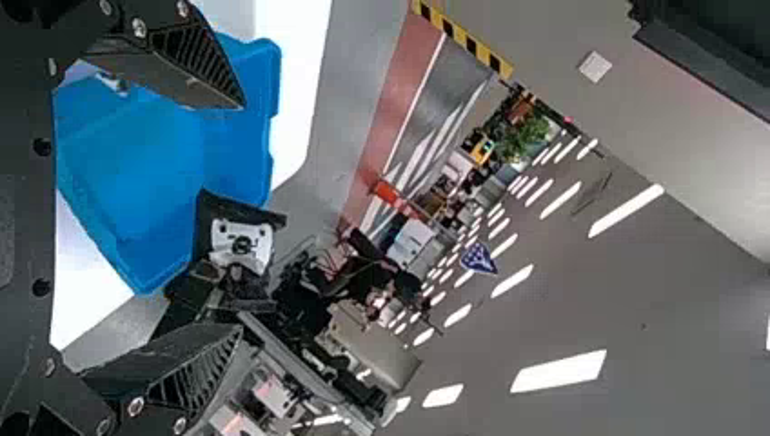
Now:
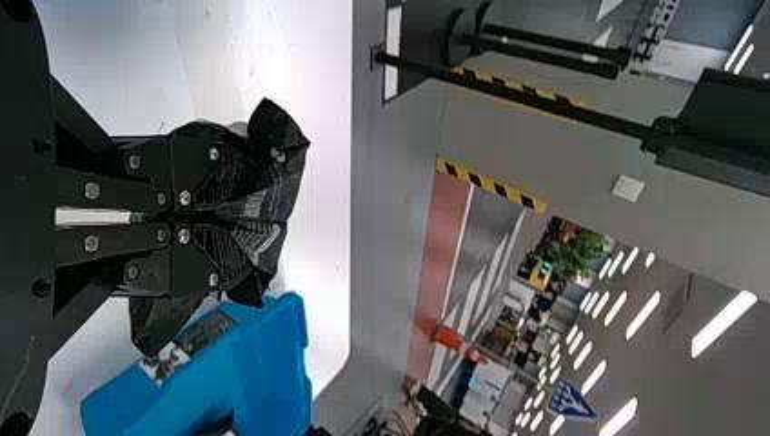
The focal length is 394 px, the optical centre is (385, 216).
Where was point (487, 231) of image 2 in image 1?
[442, 98]
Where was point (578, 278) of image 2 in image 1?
[514, 161]
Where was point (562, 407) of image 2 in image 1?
[472, 263]
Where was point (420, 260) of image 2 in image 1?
[373, 110]
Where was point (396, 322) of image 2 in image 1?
[340, 168]
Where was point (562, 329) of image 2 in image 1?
[486, 205]
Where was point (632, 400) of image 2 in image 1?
[530, 266]
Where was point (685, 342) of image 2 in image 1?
[587, 225]
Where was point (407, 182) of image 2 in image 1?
[377, 16]
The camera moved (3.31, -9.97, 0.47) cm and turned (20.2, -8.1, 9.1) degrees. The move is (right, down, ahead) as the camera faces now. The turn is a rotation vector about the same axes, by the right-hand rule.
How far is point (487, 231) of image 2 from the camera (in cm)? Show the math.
In image 1: (442, 98)
Lens distortion: small
Corrected for the turn = (442, 98) rotated by (-20.2, 8.1, -9.1) degrees = (488, 227)
Parallax in y = 227 − 231 = -4 px, too small to triangulate
Estimated depth ≈ 510.8 cm
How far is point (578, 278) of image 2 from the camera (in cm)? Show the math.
In image 1: (514, 161)
Lens distortion: small
Corrected for the turn = (514, 161) rotated by (-20.2, 8.1, -9.1) degrees = (580, 276)
Parallax in x = 580 − 578 = 2 px, too small to triangulate
Estimated depth ≈ 1027.8 cm
